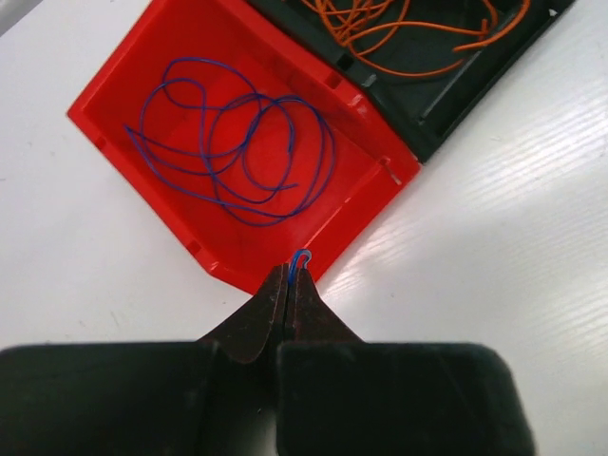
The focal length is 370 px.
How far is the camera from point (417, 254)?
242 millimetres

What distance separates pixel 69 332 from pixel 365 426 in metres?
0.364

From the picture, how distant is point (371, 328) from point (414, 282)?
4.2cm

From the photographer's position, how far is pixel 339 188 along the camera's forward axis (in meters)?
0.255

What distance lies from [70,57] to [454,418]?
0.417m

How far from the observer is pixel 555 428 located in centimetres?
21.6

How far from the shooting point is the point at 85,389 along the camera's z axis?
0.032 m

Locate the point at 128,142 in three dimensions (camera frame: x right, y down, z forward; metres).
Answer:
(-0.113, -0.057, 0.234)

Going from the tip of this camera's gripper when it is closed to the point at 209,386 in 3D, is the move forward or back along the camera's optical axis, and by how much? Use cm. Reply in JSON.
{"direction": "back", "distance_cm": 11.0}

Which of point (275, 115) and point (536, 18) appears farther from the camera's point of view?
point (275, 115)

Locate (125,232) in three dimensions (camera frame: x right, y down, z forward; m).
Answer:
(-0.150, -0.001, 0.307)

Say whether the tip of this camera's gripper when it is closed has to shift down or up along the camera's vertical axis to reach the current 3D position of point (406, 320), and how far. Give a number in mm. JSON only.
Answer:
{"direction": "down", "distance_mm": 41}

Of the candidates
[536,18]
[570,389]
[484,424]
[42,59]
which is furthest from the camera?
[42,59]

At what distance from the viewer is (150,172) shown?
8.77 inches

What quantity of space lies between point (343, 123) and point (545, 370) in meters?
0.191

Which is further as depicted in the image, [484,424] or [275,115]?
[275,115]

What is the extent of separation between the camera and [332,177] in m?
0.257

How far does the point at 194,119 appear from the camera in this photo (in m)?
0.282

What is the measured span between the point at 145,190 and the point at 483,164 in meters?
0.204

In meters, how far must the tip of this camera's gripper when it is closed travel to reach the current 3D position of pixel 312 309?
0.052

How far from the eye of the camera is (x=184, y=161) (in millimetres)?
282

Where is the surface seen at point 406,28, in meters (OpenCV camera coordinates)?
(0.066, -0.137, 0.246)

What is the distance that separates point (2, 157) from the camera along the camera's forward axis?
1.153 feet

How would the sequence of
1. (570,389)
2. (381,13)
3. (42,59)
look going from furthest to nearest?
(42,59)
(381,13)
(570,389)

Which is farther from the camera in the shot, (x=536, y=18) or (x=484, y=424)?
(x=536, y=18)

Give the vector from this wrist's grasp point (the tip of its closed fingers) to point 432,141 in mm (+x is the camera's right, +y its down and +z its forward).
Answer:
(75, -67, 55)

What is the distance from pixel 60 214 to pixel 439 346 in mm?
375
